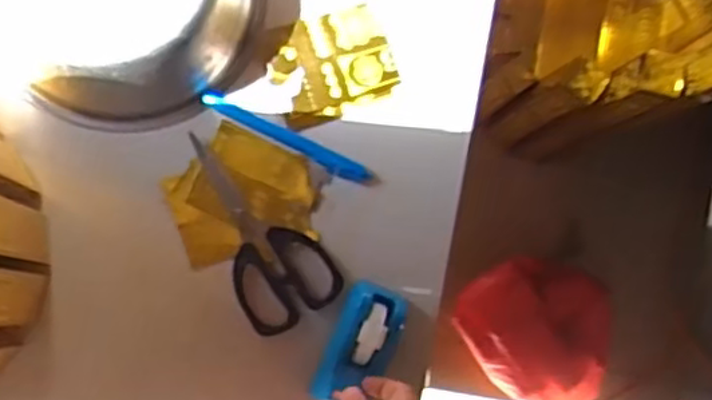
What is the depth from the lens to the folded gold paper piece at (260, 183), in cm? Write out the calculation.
Edges: (165, 201), (311, 166)
Real span across the line of sight: about 13.3 cm
Apparent span = sqrt((311 - 165)^2 + (201 - 166)^2) = 150 px
Focal length: about 790 px
Distance = focal length * real span / apparent span = 790 * 13.3 / 150 = 70.0 cm
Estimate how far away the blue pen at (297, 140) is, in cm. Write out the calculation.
Edges: (201, 96), (372, 181)
Real span across the line of sight: about 17.3 cm
Apparent span = sqrt((372 - 201)^2 + (181 - 96)^2) = 191 px
Distance = focal length * real span / apparent span = 790 * 17.3 / 191 = 71.6 cm
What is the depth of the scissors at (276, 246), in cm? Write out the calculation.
Edges: (188, 135), (298, 310)
Real span across the line of sight: about 18.2 cm
Apparent span = sqrt((298 - 188)^2 + (310 - 135)^2) = 207 px
Distance = focal length * real span / apparent span = 790 * 18.2 / 207 = 69.5 cm
